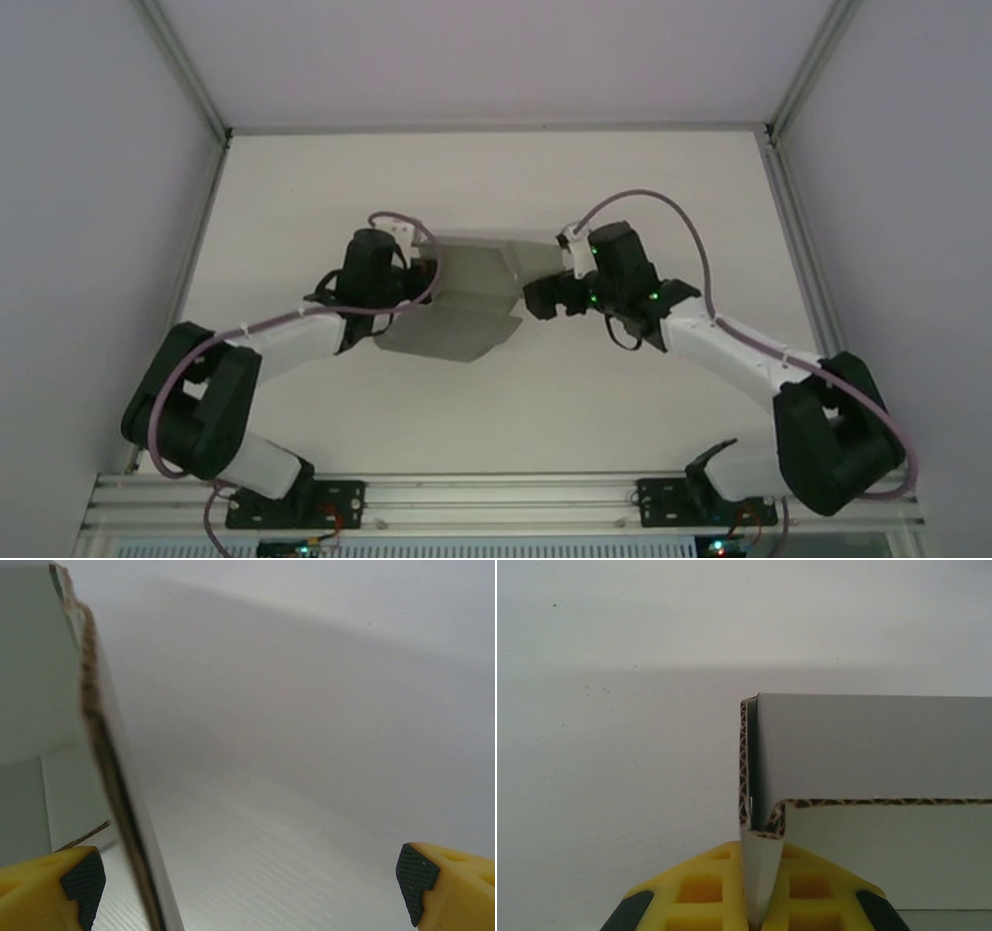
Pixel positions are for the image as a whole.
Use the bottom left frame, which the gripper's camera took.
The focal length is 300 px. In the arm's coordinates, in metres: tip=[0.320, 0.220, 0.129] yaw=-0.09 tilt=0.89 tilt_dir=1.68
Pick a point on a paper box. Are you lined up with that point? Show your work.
Paper box: at (116, 783)
Where the gripper would land, going straight down: (292, 866)
Gap right in the picture ~ -0.140 m
Gap up in the picture ~ 0.065 m
Picture right, in the arm's axes = (cos(yaw), sin(yaw)) = (cos(-0.09), sin(-0.09)) = (0.996, -0.090)
Picture up, in the arm's axes = (-sin(yaw), cos(yaw)) = (0.090, 0.996)
Move = gap right * picture right + gap up * picture up = -0.140 * (0.996, -0.090) + 0.065 * (0.090, 0.996) = (-0.134, 0.077) m
Goal = tip + move = (0.320, 0.220) + (-0.134, 0.077) = (0.186, 0.297) m
Length of the move = sqrt((-0.134)**2 + 0.077**2) = 0.155 m
Lined up (within 0.02 m)? 0.155 >= 0.02, so no
